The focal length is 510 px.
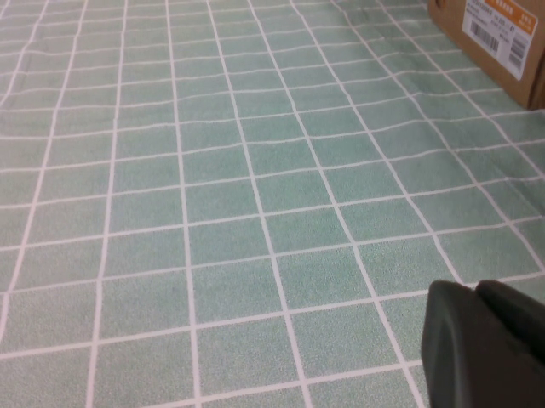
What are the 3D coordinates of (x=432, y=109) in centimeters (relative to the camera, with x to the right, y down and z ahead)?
(13.0, -8.2, 41.2)

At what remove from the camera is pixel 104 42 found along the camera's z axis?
528 mm

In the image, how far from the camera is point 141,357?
0.246 metres

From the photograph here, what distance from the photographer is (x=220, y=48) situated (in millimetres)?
519

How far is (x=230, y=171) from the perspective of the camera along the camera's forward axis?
1.174ft

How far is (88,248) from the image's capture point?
0.995ft

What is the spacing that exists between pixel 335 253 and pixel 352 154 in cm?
10.1

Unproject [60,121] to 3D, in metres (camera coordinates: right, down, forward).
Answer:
(-0.167, -0.072, 0.413)

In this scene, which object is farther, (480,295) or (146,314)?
(146,314)

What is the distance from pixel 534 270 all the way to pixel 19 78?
44.1cm

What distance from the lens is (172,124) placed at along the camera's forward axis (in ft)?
1.337

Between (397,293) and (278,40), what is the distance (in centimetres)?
34.4

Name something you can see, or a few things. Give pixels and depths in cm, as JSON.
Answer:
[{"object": "orange label", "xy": [494, 38], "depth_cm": 43.3}]

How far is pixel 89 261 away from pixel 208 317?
3.25 inches

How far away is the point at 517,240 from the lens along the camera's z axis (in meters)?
0.298

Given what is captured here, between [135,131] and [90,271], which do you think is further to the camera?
[135,131]

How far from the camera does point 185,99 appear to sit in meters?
0.438

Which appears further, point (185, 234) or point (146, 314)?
point (185, 234)
